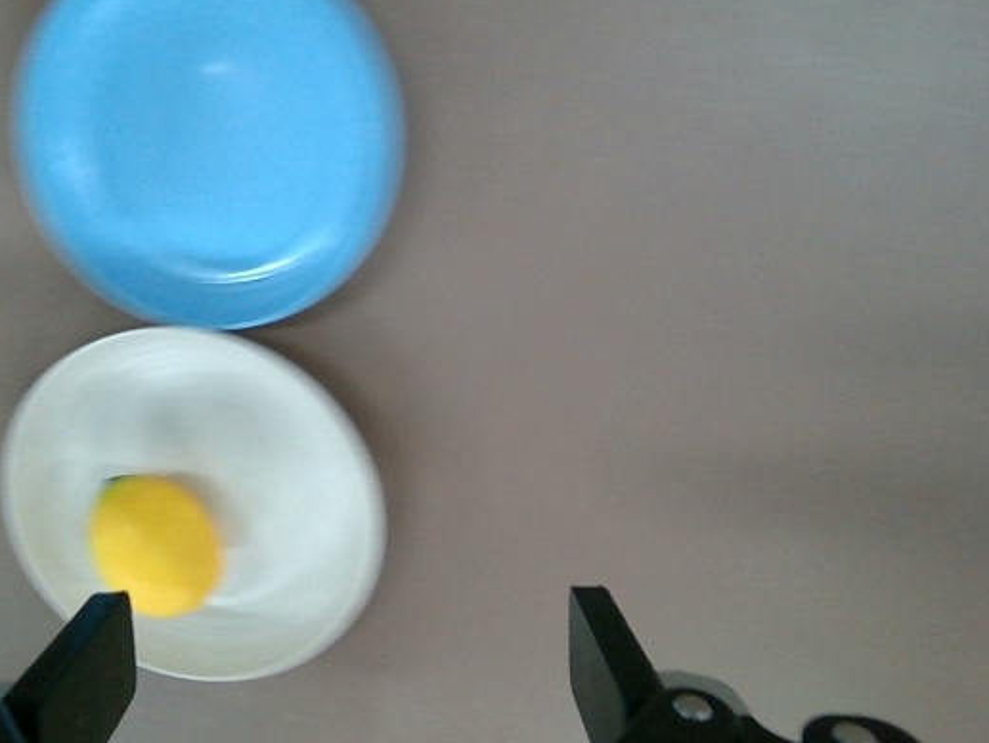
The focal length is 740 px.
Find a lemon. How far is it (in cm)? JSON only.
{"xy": [155, 544], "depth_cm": 39.8}
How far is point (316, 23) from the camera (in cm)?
36.8
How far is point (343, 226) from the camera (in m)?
0.39
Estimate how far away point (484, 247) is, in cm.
40.0
